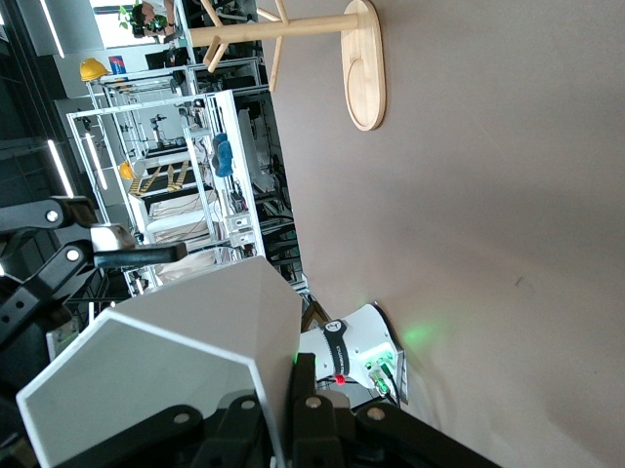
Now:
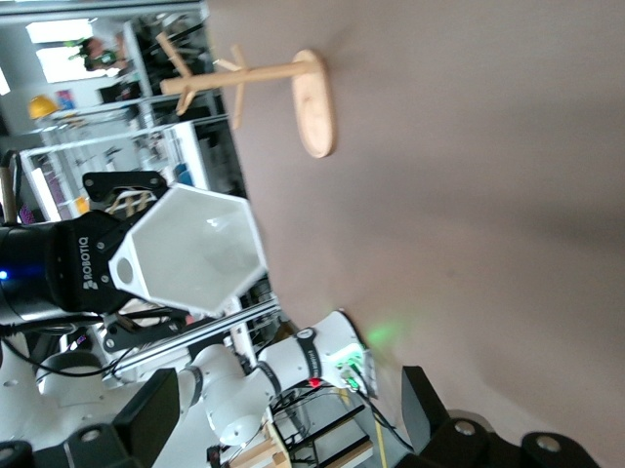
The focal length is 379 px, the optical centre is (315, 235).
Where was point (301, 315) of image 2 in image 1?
[331, 301]
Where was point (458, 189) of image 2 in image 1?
[544, 177]
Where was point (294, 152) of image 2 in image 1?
[336, 124]
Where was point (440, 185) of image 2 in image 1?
[519, 171]
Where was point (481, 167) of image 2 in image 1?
[586, 149]
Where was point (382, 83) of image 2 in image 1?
[452, 36]
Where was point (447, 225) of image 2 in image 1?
[522, 222]
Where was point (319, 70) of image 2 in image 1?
[373, 24]
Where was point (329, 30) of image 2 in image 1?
out of view
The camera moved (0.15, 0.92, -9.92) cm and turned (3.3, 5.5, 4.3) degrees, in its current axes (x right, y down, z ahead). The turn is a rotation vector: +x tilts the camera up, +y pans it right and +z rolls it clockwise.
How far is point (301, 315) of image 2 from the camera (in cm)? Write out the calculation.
Same point in image 1: (331, 301)
Lens distortion: small
With the camera's turn undone = (331, 301) rotated by (-3.3, -5.5, -4.3) degrees = (300, 324)
Parallax in y = 324 − 315 = 9 px, too small to triangulate
Depth ≈ 141.4 cm
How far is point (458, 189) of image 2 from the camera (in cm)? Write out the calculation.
Same point in image 1: (544, 177)
Lens distortion: small
With the camera's turn undone = (544, 177) rotated by (-3.3, -5.5, -4.3) degrees = (492, 187)
Parallax in x = 492 − 458 = 34 px
Pixels from centre = 492 − 315 = 177 px
Depth = (focal length × move right − pixels from centre × move ahead) ÷ parallax = (379 × 0.15 − 177 × (-9.92)) ÷ 34 = (56.85 − (-1755.84)) ÷ 34 = 1812.69 ÷ 34 = 53.3 cm
